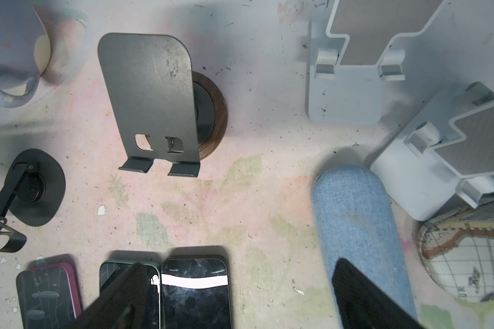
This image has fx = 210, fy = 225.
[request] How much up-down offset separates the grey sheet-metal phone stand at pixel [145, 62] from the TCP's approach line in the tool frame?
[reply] 74 millimetres up
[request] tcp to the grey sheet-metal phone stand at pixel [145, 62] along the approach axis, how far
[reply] 91 millimetres
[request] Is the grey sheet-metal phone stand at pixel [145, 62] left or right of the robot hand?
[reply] left
